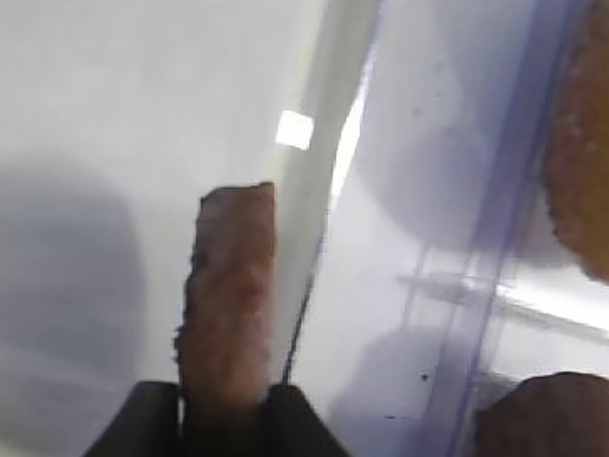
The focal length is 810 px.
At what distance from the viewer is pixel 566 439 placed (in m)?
0.206

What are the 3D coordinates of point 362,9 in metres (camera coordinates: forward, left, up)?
(0.260, -0.018, 0.068)

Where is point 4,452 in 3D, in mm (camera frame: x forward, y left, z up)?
(261, 99, -74)

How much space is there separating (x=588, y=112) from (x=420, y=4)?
8.8cm

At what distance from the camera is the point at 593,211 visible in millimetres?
194

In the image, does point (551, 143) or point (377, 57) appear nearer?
point (551, 143)

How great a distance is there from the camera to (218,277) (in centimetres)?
11.5

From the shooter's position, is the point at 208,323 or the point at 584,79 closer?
the point at 208,323

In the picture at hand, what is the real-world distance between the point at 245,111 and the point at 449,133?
0.065 m

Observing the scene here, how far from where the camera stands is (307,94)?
260 millimetres

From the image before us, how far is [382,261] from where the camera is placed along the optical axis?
26.6cm

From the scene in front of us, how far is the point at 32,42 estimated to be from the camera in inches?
10.02

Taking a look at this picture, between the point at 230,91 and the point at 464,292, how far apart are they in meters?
0.099

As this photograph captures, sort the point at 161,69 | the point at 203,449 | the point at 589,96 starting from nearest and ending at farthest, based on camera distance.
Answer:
the point at 203,449
the point at 589,96
the point at 161,69

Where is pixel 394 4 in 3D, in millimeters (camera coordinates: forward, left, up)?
(261, -27, 70)

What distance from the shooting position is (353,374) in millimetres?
268

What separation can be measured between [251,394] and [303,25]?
0.173m

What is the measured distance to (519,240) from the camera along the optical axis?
0.268 metres

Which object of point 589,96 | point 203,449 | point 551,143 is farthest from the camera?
point 551,143

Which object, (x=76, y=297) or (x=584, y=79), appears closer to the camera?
(x=584, y=79)

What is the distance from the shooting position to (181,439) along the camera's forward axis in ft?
0.354

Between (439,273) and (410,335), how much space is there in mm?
22

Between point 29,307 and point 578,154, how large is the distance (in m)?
0.170
